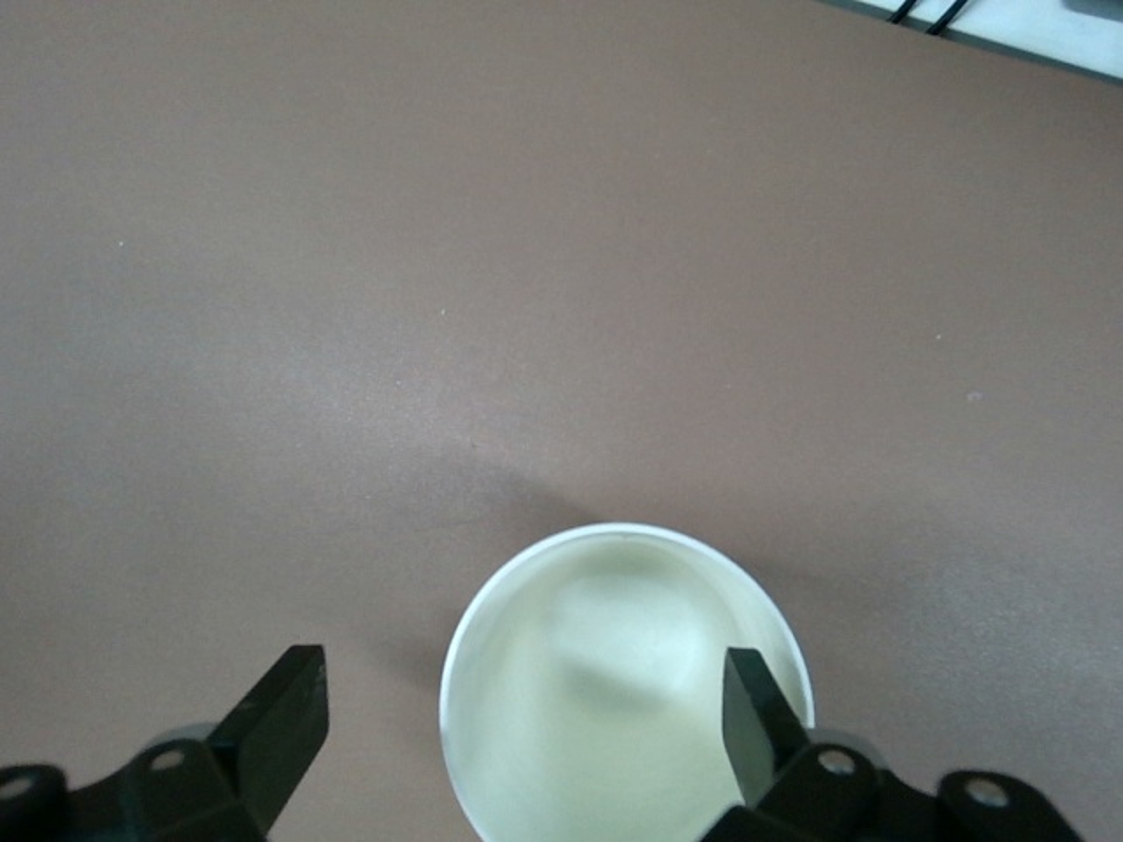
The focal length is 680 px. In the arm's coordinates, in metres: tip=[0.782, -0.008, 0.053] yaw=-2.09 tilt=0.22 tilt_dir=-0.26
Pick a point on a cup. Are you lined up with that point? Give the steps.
Cup: pixel (586, 658)
Going straight down, the gripper lands at: (539, 655)
Error right in the image ≈ 0.014 m
Error up in the image ≈ -0.002 m
Image right, in the arm's axes = (cos(yaw), sin(yaw)) = (cos(-2.09), sin(-2.09)) = (-0.496, -0.868)
Image up, in the arm's axes = (-sin(yaw), cos(yaw)) = (0.868, -0.496)
Move = error right × image right + error up × image up = 0.014 × (-0.496, -0.868) + (-0.002) × (0.868, -0.496) = (-0.009, -0.011) m
New position = tip + move = (0.782, -0.008) + (-0.009, -0.011) = (0.773, -0.019) m
Distance to move = √((-0.009)² + (-0.011)²) = 0.014 m
Lined up (within 0.02 m)? 0.014 < 0.02, so yes
